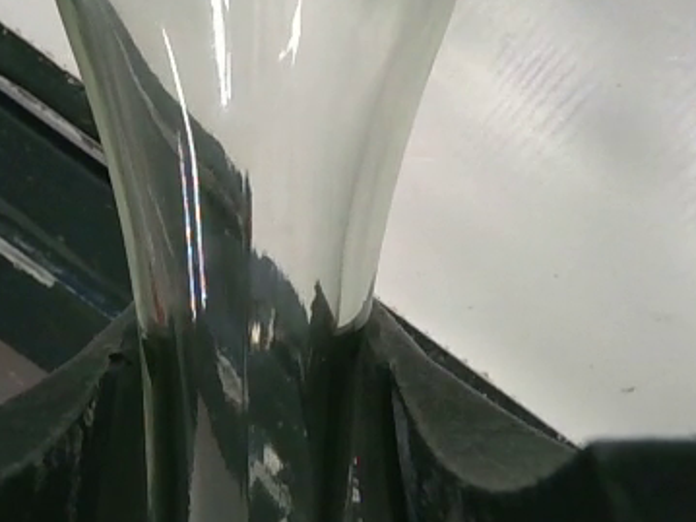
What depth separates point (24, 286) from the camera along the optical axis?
1.159 feet

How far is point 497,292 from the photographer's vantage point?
0.963 ft

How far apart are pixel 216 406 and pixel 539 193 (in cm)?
17.6

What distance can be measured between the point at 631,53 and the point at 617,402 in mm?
142

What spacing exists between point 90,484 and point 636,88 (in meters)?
0.210

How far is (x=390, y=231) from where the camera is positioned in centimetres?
28.9

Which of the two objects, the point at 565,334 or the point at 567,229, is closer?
the point at 567,229

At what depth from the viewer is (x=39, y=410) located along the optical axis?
3.50 inches

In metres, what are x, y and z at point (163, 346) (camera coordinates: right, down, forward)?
(-0.030, 0.014, 0.123)

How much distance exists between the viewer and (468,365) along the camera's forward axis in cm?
31.9

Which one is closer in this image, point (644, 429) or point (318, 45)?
point (318, 45)

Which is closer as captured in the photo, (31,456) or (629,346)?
(31,456)

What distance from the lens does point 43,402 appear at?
0.301ft

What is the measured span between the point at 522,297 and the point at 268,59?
15.7cm

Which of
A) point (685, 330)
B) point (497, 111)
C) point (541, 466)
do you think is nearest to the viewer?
point (541, 466)

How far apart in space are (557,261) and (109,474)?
218mm

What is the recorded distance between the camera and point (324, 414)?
0.124 meters

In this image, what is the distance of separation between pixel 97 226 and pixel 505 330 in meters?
0.176

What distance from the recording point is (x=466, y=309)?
0.301 meters

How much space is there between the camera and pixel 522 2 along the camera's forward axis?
23.1 cm

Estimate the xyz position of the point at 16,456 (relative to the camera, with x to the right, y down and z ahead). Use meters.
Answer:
(-0.033, 0.019, 0.074)

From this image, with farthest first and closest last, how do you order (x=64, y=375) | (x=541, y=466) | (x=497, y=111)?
(x=497, y=111), (x=64, y=375), (x=541, y=466)

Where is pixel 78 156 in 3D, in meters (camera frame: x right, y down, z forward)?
(-0.112, -0.044, 0.308)
